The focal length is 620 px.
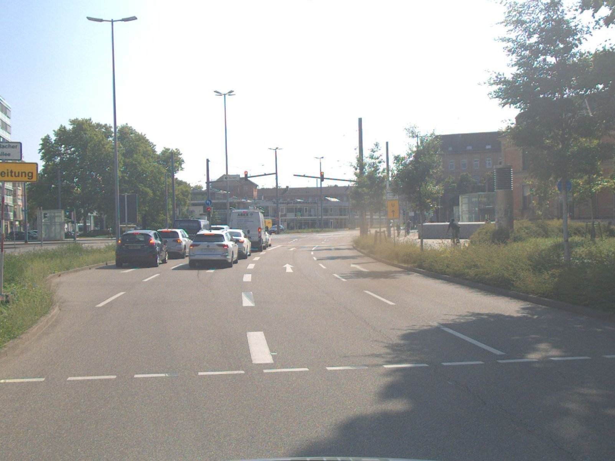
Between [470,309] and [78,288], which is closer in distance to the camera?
[470,309]

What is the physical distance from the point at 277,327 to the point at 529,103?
7.96m

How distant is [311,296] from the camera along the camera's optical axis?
14.4 metres

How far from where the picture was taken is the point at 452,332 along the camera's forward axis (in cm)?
926

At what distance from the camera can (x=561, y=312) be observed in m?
11.4

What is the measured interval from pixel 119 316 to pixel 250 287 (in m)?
5.73

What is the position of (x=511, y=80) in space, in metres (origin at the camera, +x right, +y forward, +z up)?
(4.15, 12.57, 2.91)

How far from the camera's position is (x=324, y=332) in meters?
9.28

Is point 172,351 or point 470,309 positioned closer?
point 172,351

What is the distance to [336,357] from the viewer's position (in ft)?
24.6

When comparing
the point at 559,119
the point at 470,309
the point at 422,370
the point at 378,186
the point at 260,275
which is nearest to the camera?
the point at 422,370

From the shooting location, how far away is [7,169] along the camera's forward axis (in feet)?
36.5

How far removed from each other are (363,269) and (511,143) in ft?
33.8

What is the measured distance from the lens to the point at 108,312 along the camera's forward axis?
11508 millimetres

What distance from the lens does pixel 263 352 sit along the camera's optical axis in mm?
7735

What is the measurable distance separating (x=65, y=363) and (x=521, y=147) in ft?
35.3

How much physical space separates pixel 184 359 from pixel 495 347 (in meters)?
3.94

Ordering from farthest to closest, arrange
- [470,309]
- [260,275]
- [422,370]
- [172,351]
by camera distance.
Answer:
1. [260,275]
2. [470,309]
3. [172,351]
4. [422,370]

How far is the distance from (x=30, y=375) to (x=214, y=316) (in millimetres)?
4526

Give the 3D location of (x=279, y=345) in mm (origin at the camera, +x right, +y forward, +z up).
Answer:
(-369, 8223, -1457)

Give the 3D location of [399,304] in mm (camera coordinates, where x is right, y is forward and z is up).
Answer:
(1895, 12800, -1450)

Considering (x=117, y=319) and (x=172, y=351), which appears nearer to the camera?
(x=172, y=351)

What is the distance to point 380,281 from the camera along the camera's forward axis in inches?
715
